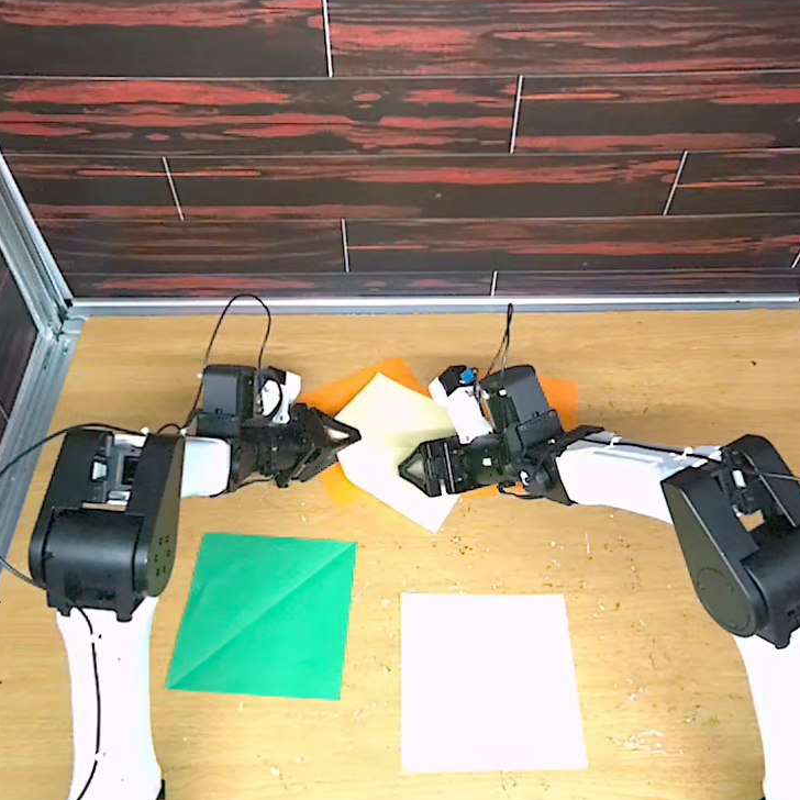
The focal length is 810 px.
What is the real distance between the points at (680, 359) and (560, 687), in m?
0.529
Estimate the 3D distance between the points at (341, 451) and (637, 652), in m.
0.419
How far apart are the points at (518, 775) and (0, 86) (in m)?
0.986
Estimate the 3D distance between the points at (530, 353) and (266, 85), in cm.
52.0
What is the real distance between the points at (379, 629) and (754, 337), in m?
0.712
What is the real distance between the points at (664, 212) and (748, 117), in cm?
17.1
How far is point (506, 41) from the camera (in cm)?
92.0
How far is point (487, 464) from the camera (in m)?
0.905
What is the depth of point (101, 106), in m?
0.991
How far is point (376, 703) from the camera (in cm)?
86.1
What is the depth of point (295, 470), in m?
0.977
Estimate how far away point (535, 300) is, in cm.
128.3
